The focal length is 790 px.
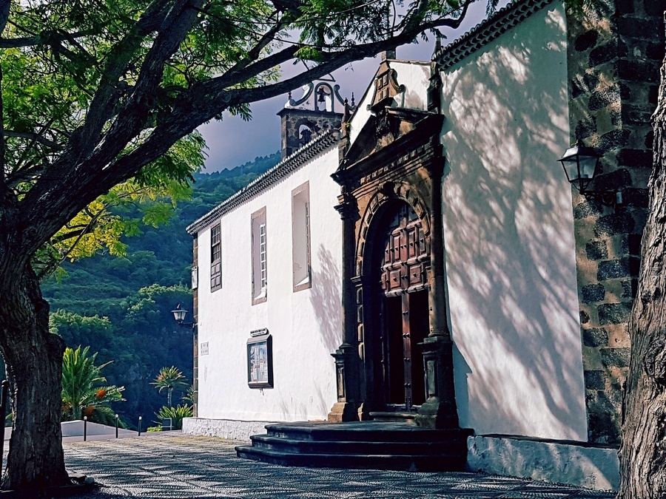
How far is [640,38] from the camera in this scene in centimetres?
707

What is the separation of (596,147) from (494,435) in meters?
3.16

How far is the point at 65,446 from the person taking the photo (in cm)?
1524

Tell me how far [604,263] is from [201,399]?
540 inches

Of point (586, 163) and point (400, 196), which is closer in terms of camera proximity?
point (586, 163)

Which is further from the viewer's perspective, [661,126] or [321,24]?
[321,24]

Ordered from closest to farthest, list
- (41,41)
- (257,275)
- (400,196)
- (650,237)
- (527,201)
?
(650,237) → (41,41) → (527,201) → (400,196) → (257,275)

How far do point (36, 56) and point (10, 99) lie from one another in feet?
2.46

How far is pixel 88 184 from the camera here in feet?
22.0

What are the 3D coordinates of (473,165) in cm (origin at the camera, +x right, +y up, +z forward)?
(161, 95, 895)

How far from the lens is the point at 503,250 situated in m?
8.42

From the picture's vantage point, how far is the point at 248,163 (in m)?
52.0

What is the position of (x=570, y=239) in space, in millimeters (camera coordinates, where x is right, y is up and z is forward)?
(2236, 98, 7402)

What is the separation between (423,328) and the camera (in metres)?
10.3

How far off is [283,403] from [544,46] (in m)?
8.42

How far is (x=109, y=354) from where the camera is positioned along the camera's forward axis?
47906 millimetres

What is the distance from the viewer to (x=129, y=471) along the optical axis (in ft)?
31.1

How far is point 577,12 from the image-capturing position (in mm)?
7312

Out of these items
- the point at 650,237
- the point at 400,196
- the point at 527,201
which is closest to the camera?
the point at 650,237

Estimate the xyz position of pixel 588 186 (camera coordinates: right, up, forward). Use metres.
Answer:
(2.31, 0.57, 7.09)

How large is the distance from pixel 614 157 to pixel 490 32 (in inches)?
96.5

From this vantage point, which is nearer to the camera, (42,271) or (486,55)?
(486,55)

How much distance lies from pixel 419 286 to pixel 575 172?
3.38 meters
